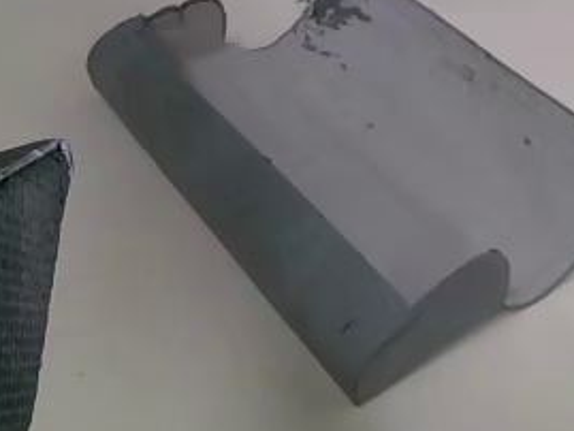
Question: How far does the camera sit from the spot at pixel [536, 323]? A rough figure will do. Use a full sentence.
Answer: The spot at pixel [536, 323] sits 0.24 m from the camera.

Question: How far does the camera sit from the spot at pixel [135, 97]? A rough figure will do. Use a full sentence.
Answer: The spot at pixel [135, 97] sits 0.27 m from the camera.

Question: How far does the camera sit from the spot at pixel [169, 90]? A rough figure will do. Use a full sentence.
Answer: The spot at pixel [169, 90] sits 0.26 m from the camera.

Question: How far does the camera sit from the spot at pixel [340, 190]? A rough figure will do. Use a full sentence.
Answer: The spot at pixel [340, 190] sits 0.27 m from the camera.

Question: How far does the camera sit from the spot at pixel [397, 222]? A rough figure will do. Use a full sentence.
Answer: The spot at pixel [397, 222] sits 0.26 m from the camera.

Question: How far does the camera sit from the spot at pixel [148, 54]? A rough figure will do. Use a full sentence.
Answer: The spot at pixel [148, 54] sits 0.26 m from the camera.

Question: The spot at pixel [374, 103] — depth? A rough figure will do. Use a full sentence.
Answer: Along the camera's viewing axis, the spot at pixel [374, 103] is 0.31 m out.

